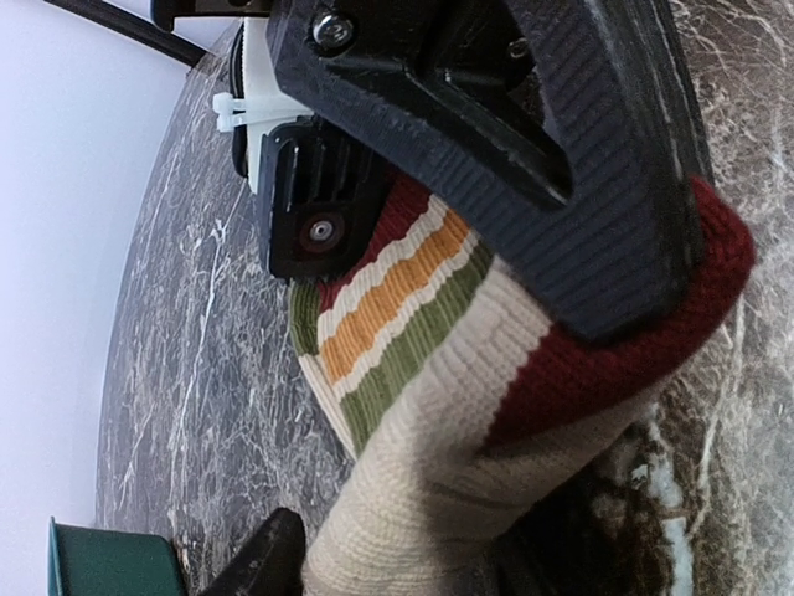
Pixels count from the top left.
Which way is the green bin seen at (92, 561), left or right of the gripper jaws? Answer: left
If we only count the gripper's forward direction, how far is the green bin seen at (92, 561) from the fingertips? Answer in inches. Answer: 1.3
